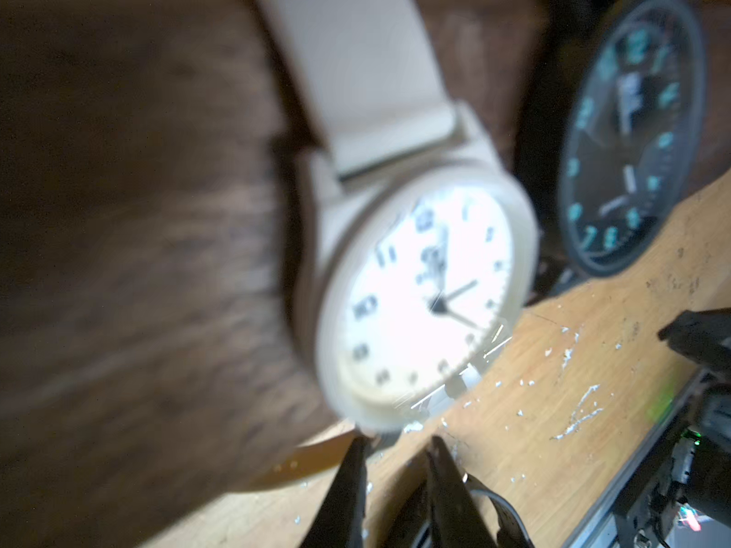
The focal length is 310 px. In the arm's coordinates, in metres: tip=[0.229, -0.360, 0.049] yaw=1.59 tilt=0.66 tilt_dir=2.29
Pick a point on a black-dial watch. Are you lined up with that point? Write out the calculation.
Black-dial watch: at (617, 97)
Where the gripper would land if lowered vertically: (346, 402)
Error right in the image: about 0.011 m
Error up in the image: about 0.080 m
Image right, in the arm's axes = (cos(yaw), sin(yaw)) = (cos(1.59), sin(1.59)) = (-0.019, 1.000)
Image up, in the arm's axes = (-sin(yaw), cos(yaw)) = (-1.000, -0.019)
Move = error right * image right + error up * image up = 0.011 * (-0.019, 1.000) + 0.080 * (-1.000, -0.019) = (-0.080, 0.009) m
Goal = tip + move = (0.229, -0.360) + (-0.080, 0.009) = (0.149, -0.351) m
Length of the move = sqrt((-0.080)^2 + 0.009^2) = 0.081 m
Lined up (within 0.02 m)? 0.081 >= 0.02, so no
